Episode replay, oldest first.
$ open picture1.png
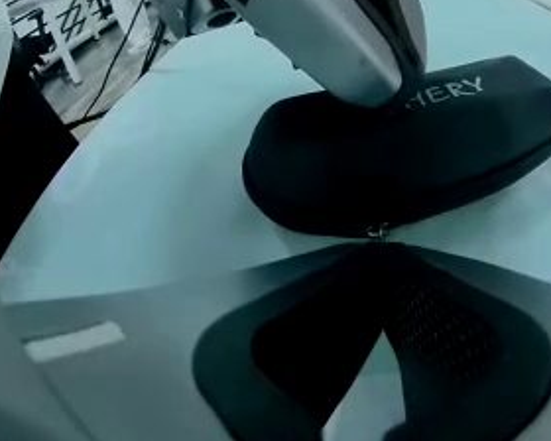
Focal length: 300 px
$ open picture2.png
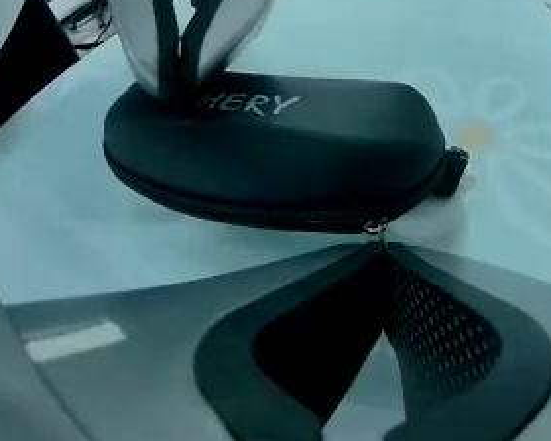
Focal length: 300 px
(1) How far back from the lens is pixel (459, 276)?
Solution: Around 8.5 cm
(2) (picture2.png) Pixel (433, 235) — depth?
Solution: Around 12.9 cm
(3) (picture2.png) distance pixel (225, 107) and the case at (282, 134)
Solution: Around 2.7 cm
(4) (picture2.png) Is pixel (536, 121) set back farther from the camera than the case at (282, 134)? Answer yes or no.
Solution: Yes
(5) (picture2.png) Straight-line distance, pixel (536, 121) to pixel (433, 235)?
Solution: Around 12.0 cm
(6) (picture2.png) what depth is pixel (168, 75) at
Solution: Around 9.6 cm
